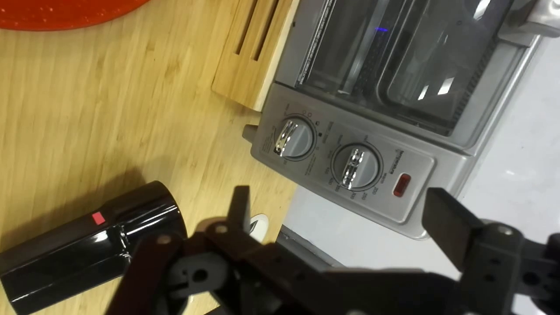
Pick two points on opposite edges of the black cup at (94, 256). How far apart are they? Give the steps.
True size ≈ 6.0 cm
Edge pixels: (76, 219), (106, 281)
Size in the image = √((106 - 76)² + (281 - 219)²) = 69 px
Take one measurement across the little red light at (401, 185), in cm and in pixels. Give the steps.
True size ≈ 2.0 cm
Edge pixels: (396, 196), (407, 174)
Size in the image = √((407 - 396)² + (196 - 174)²) = 25 px
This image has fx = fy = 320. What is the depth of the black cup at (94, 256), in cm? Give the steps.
Depth = focal length · true size / size in the image = 320 · 6.0 / 69 = 27.8 cm
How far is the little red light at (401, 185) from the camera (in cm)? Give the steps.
Depth = focal length · true size / size in the image = 320 · 2.0 / 25 = 25.6 cm
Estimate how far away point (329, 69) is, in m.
0.33
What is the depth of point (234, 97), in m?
0.33
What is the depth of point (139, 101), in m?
0.29
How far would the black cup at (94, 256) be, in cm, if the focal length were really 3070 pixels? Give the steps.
Depth = focal length · true size / size in the image = 3070 · 6.0 / 69 = 267.0 cm
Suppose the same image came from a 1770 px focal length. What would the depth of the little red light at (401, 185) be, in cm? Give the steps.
Depth = focal length · true size / size in the image = 1770 · 2.0 / 25 = 141.6 cm
